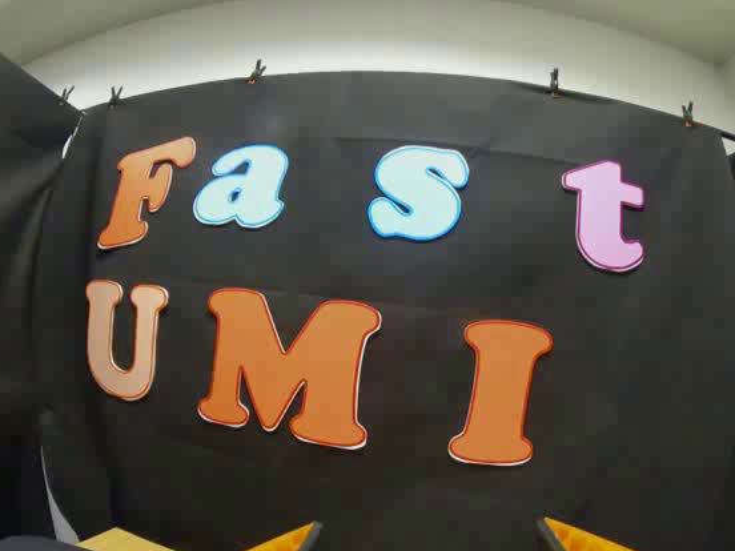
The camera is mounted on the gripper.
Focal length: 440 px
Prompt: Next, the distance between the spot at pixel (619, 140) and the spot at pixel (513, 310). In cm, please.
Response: roughly 59.1 cm

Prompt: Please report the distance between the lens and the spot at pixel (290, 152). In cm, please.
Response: About 91.4 cm.

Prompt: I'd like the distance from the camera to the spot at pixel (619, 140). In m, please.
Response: 0.869 m from the camera.

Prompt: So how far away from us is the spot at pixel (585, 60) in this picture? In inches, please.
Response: Somewhere near 41.1 in.

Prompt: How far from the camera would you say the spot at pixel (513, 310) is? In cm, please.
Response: That's 74.1 cm.

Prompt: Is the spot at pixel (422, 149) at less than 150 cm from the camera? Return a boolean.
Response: true

